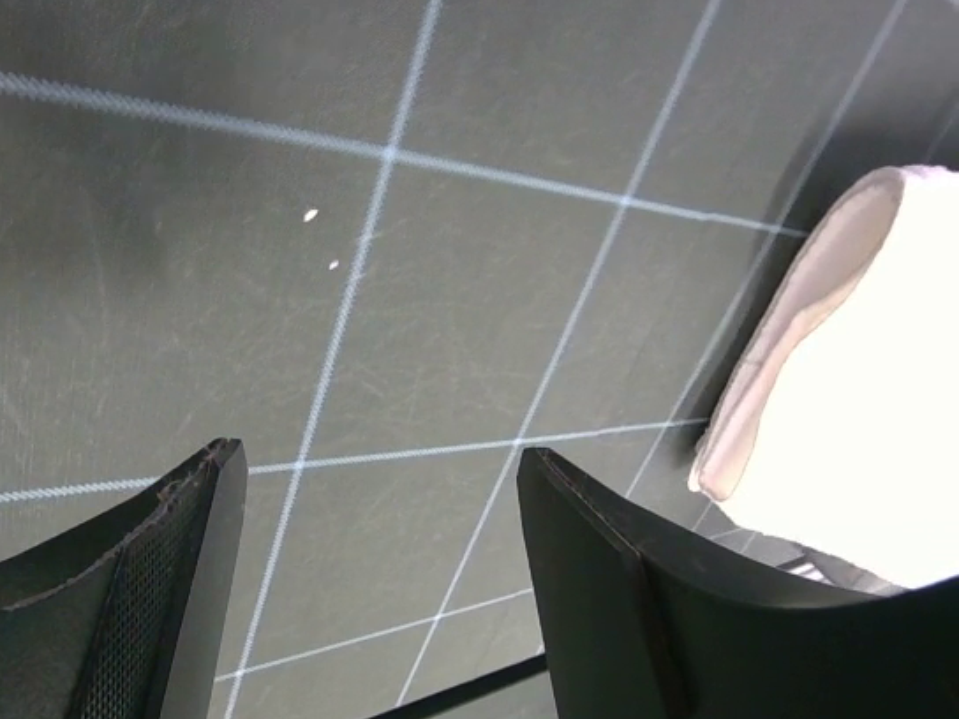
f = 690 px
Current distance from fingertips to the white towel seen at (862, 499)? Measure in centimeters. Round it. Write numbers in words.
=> twenty-nine centimetres
